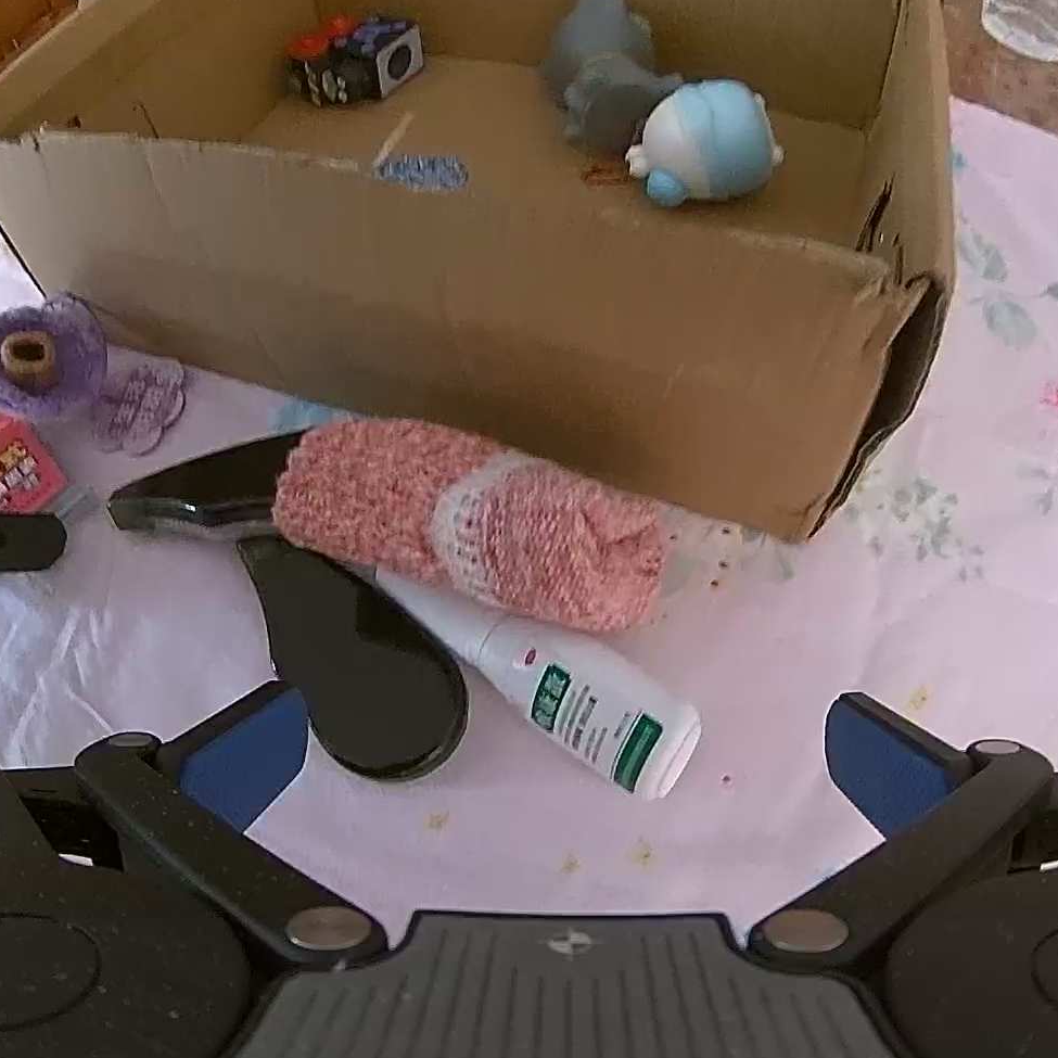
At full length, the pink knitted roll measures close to eighty-eight millimetres.
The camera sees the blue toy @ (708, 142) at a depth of two hundred fifty-six millimetres.
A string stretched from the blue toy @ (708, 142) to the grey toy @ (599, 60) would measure sixty-four millimetres.
